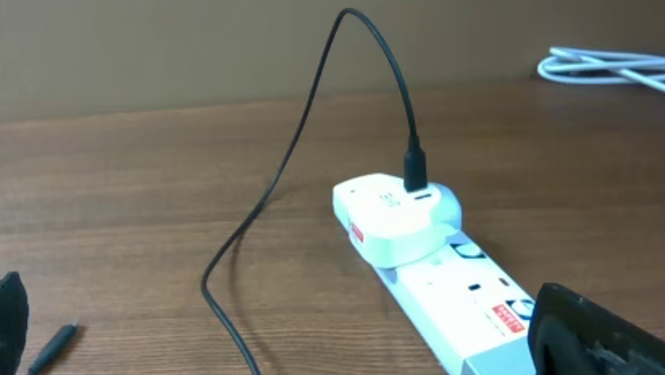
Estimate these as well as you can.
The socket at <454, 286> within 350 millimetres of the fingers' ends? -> yes
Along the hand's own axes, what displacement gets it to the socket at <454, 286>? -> 101 millimetres right, 146 millimetres down, 164 millimetres forward
